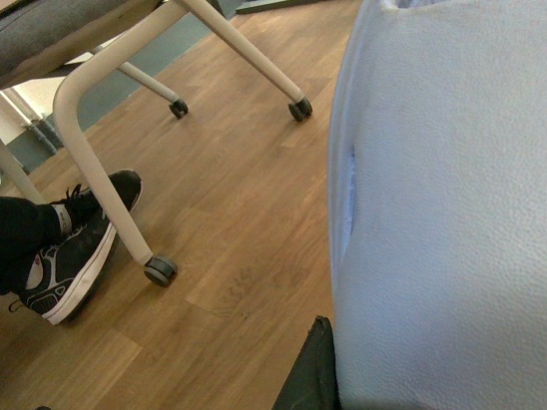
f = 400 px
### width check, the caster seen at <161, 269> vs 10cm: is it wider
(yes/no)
no

